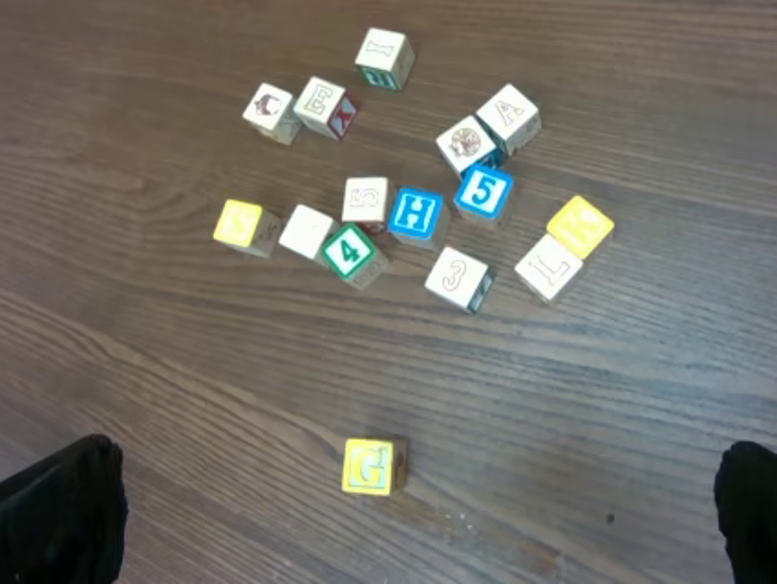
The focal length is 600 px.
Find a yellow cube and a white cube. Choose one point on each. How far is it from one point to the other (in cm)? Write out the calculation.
Yellow cube: pixel (578, 226), depth: about 35.6 cm
White cube: pixel (509, 116), depth: about 38.8 cm
Difference across the image: about 8.2 cm
Depth difference = 38.8 - 35.6 = 3.2 cm
Straight-line distance = sqrt(difference across the image^2 + depth difference^2) = sqrt(8.2^2 + 3.2^2) = 8.8 cm
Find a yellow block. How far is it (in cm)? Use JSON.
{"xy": [242, 215], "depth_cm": 41.5}
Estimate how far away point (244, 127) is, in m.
0.474
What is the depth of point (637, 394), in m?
0.352
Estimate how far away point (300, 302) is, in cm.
42.0
